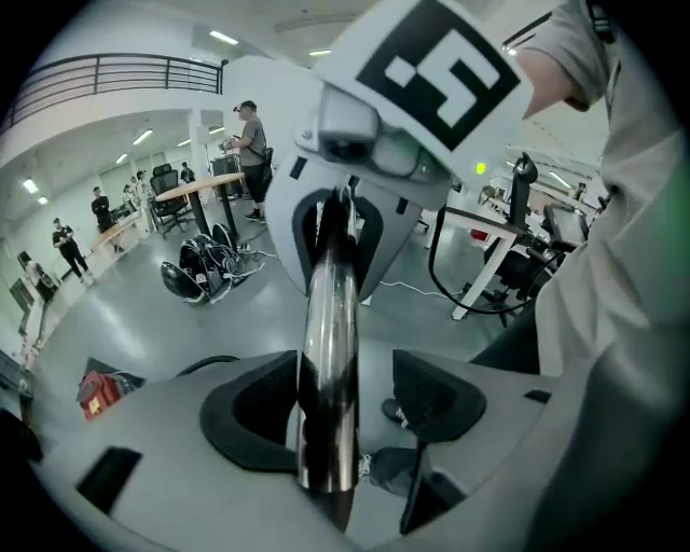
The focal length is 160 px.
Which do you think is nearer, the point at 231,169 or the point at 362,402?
the point at 362,402

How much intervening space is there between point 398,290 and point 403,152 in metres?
1.320

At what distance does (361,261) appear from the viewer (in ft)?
0.466

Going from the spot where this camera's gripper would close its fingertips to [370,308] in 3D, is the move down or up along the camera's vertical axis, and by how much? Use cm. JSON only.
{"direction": "down", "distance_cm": 21.9}

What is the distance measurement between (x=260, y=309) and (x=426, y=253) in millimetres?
1842

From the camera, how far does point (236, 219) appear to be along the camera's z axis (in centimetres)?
237.7

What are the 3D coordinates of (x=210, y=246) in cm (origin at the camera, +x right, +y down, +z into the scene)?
(-106.1, -20.0, 107.1)

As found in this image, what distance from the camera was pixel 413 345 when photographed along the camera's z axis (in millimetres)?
942

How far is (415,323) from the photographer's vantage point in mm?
1072

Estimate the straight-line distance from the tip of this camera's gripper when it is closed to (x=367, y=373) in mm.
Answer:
864

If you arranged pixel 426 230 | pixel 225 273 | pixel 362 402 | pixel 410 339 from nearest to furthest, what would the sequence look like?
pixel 362 402 < pixel 410 339 < pixel 225 273 < pixel 426 230

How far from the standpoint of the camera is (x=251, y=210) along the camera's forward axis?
8.864 ft

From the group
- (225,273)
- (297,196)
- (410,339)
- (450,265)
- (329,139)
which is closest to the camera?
(329,139)

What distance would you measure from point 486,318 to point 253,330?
5.939ft

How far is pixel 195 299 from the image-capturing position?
95.8 cm

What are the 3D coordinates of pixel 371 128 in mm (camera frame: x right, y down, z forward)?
(16, -85, 78)

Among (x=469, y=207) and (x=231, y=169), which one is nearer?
(x=469, y=207)

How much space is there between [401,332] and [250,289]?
119.6cm

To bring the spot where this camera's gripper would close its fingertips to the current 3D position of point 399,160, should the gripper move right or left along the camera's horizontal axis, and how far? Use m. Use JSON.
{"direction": "right", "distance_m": 0.030}

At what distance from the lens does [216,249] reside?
1108 millimetres

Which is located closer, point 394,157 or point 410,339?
point 394,157

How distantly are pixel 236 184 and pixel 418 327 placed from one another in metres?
4.507

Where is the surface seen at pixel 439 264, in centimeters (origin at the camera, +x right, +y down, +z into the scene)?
(106.8, -7.9, 170.0)

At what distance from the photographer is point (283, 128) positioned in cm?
280.6

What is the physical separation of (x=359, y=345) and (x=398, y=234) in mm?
946

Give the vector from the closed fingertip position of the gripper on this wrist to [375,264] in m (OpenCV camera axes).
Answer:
(0.018, -0.059, 0.025)

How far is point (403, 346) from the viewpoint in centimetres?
93.6
